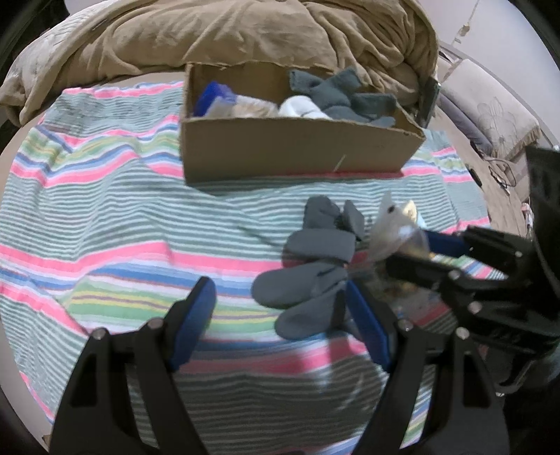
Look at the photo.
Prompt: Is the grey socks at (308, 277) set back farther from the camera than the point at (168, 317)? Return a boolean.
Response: True

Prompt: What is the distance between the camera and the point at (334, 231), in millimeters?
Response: That's 144 mm.

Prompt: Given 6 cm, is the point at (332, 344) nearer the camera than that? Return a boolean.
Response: False

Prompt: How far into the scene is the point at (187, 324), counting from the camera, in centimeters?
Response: Its depth is about 7.7 cm.

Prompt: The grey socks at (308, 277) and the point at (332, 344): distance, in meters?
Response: It comes to 0.048 m.

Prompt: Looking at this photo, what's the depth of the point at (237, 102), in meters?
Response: Estimated at 0.180 m.

